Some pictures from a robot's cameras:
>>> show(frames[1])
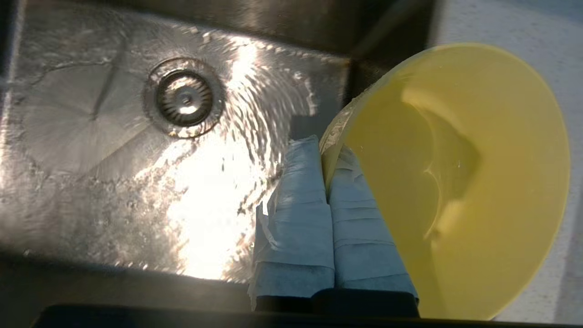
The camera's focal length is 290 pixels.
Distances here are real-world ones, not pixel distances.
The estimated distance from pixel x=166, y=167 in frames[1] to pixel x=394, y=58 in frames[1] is 0.36 m.
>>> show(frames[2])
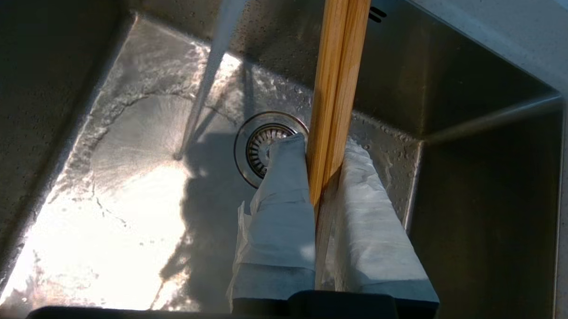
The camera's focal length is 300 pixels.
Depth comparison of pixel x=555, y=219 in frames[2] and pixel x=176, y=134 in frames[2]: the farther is pixel x=176, y=134 in frames[2].
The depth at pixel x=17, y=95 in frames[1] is 0.43 m.
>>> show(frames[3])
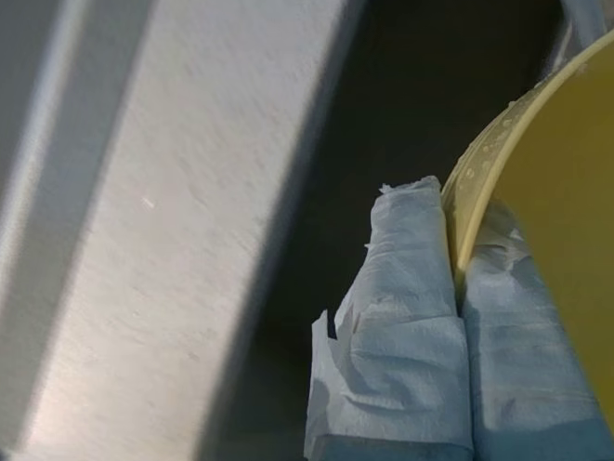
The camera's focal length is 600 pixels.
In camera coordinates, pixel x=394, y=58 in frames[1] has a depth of 0.32 m.
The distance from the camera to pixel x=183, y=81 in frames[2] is 0.43 m.
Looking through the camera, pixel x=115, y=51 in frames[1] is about 0.44 m away.
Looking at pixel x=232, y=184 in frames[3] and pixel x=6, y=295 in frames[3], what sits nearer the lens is pixel x=232, y=184 in frames[3].
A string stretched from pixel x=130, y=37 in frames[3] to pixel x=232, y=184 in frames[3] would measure 0.13 m.
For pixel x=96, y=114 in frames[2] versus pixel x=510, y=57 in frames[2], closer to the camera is pixel x=510, y=57 in frames[2].
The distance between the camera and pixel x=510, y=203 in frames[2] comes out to 0.35 m.
